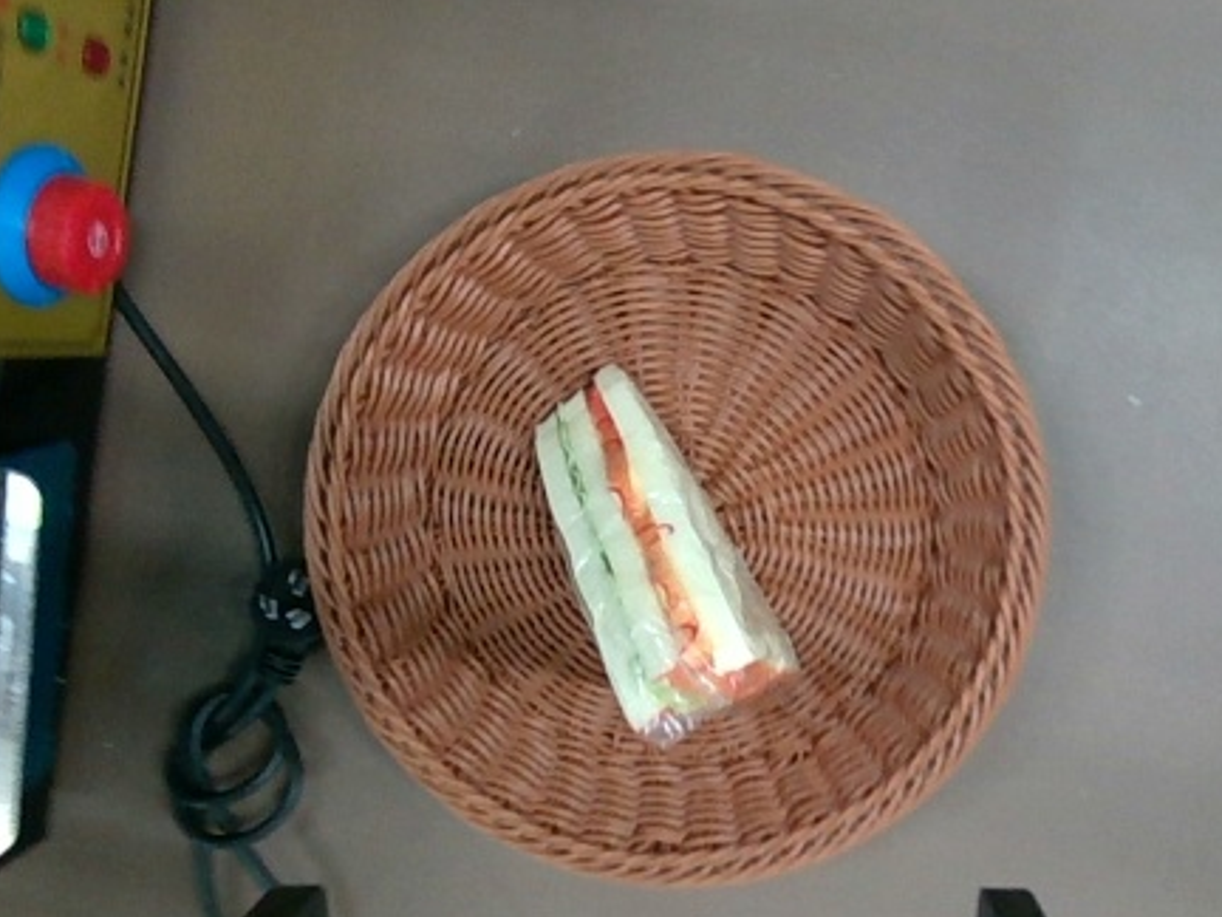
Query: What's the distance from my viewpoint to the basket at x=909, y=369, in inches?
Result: Roughly 17.7 in
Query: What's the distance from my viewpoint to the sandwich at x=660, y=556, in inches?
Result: Roughly 15.3 in
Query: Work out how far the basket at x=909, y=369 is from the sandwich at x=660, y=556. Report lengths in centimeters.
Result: Roughly 13.7 cm
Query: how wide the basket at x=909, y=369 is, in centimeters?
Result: Roughly 29.1 cm
